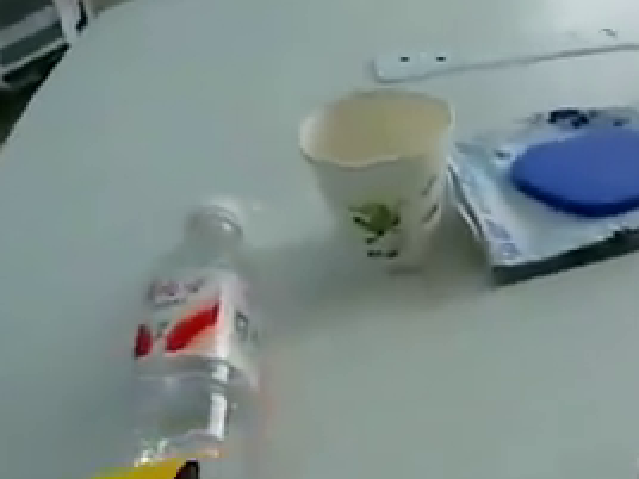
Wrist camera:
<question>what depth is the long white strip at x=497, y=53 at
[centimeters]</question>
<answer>42.6 cm.</answer>
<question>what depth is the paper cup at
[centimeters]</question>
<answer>21.5 cm.</answer>
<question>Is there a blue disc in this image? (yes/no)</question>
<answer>Yes.</answer>
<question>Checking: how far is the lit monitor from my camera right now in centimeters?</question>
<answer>Not in view.</answer>
